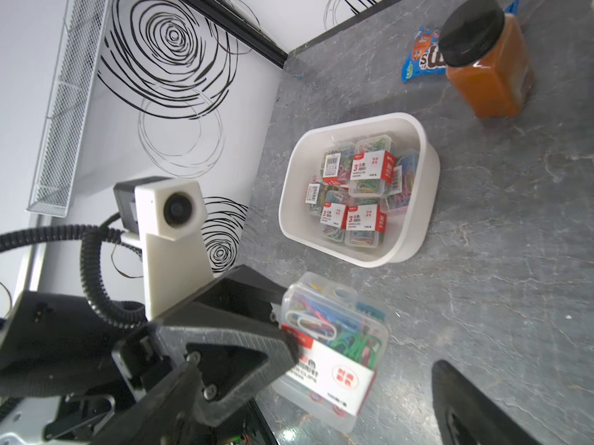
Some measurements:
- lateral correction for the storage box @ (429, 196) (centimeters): 12.0 right
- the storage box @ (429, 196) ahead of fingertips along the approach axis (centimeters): 19.4
